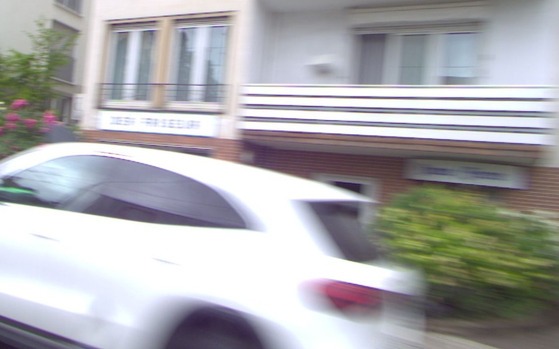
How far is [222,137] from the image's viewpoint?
1019 centimetres

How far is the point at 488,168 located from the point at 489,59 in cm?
182

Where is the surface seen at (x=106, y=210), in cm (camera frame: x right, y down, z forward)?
(-108, 22, 317)

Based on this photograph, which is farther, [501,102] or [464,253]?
[501,102]

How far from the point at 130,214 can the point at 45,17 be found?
61.7 feet

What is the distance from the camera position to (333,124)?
30.9 ft

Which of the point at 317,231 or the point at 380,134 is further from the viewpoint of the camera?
the point at 380,134

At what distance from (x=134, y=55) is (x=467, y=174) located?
710cm

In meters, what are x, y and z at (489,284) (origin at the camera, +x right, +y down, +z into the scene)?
(2.39, 1.23, 6.55)

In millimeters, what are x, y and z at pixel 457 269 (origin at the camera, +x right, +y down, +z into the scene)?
(1947, 1008, 6221)

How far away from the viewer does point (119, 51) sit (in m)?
11.7

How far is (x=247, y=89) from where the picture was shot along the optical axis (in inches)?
395

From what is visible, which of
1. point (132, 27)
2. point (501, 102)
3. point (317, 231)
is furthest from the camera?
point (132, 27)

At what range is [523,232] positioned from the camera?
7569mm

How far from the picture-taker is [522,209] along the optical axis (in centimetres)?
929

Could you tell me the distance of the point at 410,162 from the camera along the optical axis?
32.5 ft

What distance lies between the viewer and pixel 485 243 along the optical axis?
6.30m

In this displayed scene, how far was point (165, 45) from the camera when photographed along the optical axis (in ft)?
35.5

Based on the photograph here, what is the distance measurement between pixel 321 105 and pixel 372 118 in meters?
0.91

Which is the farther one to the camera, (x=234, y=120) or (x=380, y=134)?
(x=234, y=120)

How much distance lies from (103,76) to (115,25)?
3.82 feet

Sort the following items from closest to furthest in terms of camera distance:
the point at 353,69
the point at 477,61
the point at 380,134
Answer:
the point at 380,134 < the point at 477,61 < the point at 353,69

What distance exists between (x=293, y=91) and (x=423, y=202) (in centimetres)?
332
